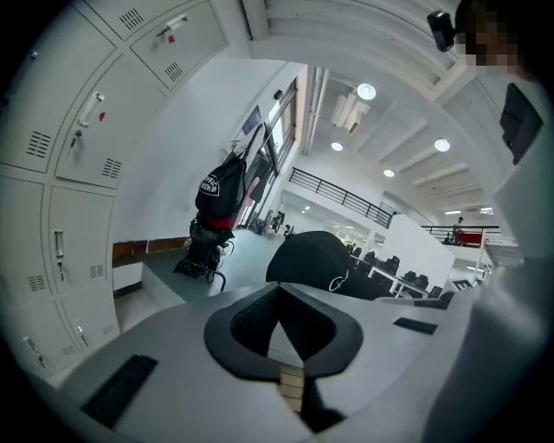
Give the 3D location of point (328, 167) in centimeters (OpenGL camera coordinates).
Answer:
(263.0, 273.0, -621.4)

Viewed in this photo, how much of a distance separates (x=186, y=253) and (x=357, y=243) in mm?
7486

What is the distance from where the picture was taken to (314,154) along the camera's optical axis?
624.7 cm

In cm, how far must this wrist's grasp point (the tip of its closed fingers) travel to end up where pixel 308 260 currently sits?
9.0

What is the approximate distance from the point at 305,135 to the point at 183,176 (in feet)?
18.828

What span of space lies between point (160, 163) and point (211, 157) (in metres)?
0.630

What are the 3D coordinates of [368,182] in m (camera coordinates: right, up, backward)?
(4.804, 1.974, -5.963)

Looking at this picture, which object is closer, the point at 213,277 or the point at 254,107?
the point at 213,277

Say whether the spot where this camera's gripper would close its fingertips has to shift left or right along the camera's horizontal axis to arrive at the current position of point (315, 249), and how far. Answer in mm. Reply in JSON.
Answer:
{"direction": "right", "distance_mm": 52}

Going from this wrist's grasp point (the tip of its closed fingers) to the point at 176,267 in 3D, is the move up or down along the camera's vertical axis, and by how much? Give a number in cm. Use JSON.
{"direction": "down", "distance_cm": 39.3}

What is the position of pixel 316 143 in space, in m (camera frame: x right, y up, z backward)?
(1.996, 3.965, -5.992)

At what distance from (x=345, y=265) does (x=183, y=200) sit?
5.075ft

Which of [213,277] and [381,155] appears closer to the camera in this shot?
[213,277]

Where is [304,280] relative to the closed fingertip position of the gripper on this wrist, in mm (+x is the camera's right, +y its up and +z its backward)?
(32, -37, -72)

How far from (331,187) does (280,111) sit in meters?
4.532

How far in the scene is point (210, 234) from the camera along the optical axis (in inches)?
37.61

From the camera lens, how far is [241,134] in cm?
157.8

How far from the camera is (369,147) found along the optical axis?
514.1 centimetres

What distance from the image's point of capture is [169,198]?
1.029 m

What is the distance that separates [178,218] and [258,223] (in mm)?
3591

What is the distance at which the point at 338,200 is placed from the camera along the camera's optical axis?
627.4 cm

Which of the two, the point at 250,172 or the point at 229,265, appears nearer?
the point at 250,172

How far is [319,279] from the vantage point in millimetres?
174

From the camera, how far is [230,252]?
6.899 feet

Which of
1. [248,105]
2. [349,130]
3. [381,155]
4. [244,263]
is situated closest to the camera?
[248,105]

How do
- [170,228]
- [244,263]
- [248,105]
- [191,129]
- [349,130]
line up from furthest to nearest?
[349,130], [244,263], [248,105], [170,228], [191,129]

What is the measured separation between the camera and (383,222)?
19.712ft
